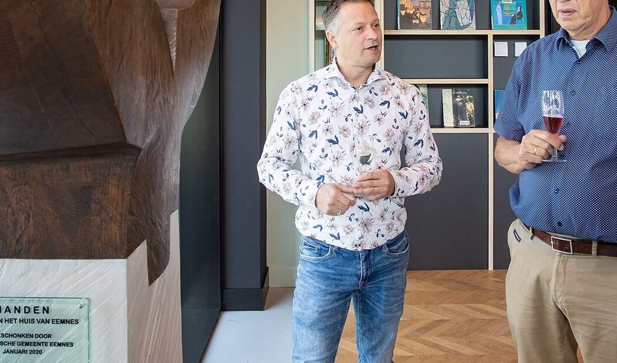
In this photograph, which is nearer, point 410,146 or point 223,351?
point 410,146

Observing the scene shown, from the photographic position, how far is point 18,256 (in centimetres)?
86

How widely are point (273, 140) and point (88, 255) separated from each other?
1.45 meters

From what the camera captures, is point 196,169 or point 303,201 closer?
point 303,201

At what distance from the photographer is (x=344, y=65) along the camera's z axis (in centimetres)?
228

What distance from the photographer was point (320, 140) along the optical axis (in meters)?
2.22

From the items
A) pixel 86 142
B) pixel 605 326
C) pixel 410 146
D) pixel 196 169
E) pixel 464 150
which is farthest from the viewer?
pixel 464 150

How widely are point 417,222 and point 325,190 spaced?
3.53 m

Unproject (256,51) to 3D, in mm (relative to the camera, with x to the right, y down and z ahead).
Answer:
(-326, -826, 4565)

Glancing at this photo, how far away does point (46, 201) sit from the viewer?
0.84 meters

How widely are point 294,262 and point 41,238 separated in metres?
4.47

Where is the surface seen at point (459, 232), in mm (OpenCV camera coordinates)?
(1173, 397, 5478)

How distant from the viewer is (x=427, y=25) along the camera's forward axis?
17.9ft

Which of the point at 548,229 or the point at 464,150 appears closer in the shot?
the point at 548,229

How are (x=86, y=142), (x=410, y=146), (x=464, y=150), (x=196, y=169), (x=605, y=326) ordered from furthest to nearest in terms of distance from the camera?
(x=464, y=150) > (x=196, y=169) > (x=410, y=146) > (x=605, y=326) > (x=86, y=142)

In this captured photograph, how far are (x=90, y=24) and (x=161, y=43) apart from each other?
0.80 feet

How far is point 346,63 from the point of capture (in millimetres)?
2268

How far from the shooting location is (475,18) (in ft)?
18.1

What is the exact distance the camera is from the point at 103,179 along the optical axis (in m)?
0.84

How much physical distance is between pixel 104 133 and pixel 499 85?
5177mm

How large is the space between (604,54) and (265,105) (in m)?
3.13

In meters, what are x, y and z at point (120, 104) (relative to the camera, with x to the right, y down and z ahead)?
(-0.19, -0.08, 0.73)

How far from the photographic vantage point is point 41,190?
0.84m
